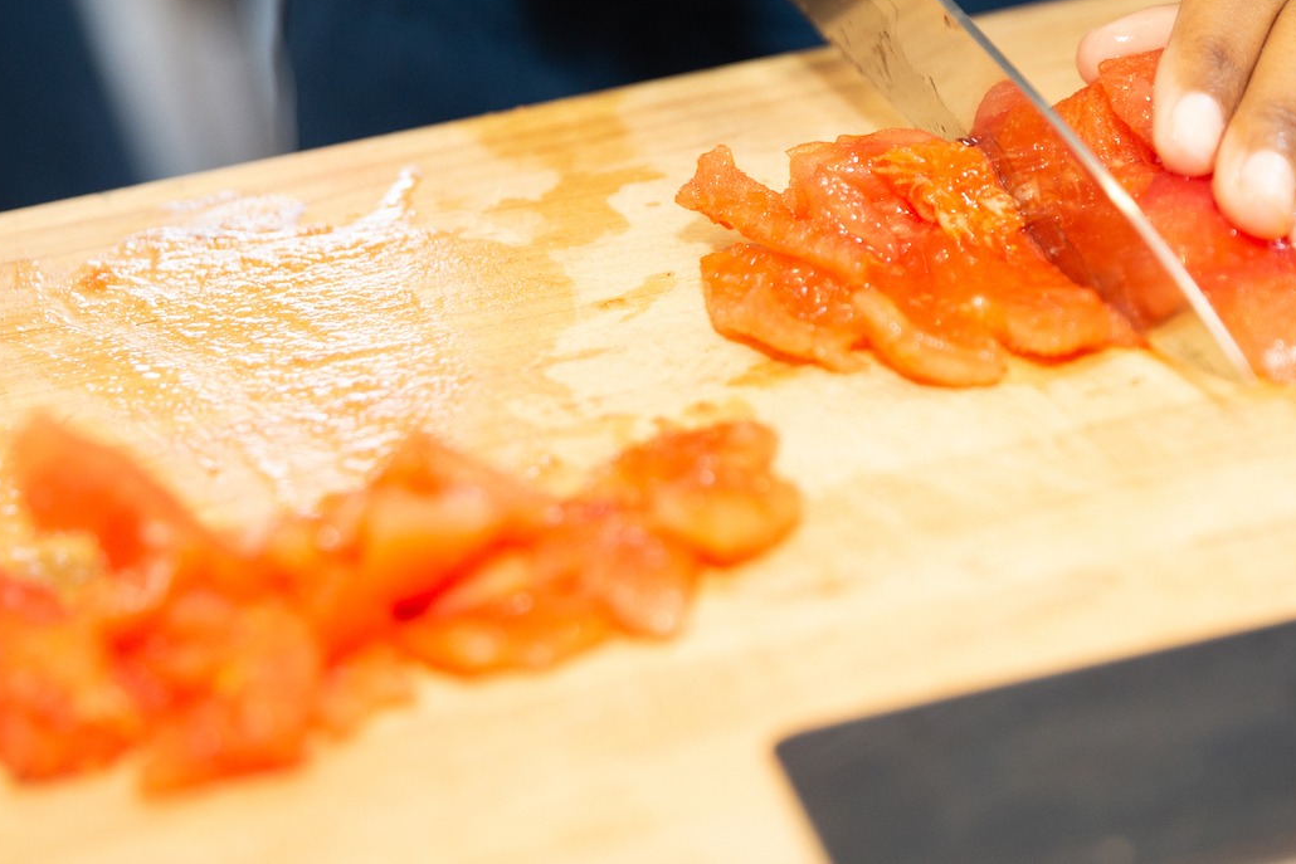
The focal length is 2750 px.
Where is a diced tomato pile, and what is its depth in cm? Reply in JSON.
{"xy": [984, 248], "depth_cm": 56.8}
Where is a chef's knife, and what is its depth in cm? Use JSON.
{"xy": [936, 52], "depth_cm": 60.4}
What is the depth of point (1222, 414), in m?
0.523
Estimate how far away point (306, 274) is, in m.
0.593
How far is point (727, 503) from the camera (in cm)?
49.2
